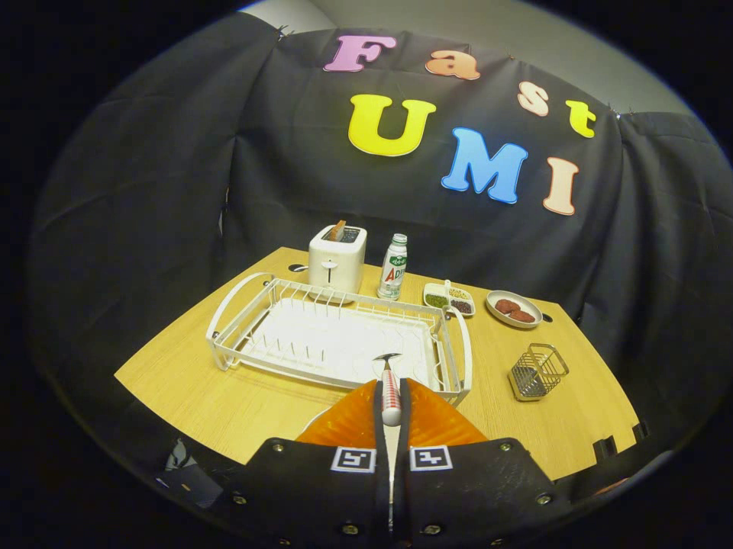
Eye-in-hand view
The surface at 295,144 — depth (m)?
~0.849 m
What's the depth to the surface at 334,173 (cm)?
~89.8 cm
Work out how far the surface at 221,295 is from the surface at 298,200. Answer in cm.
~54.1 cm
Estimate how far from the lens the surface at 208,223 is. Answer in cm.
~86.8 cm
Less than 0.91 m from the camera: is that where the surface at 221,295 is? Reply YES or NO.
YES
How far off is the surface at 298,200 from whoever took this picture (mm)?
~944 mm
